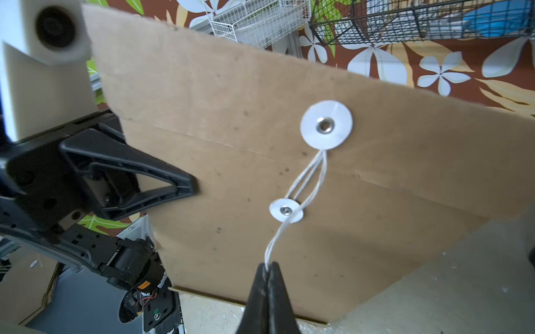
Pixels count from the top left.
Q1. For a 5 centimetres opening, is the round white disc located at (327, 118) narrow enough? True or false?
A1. True.

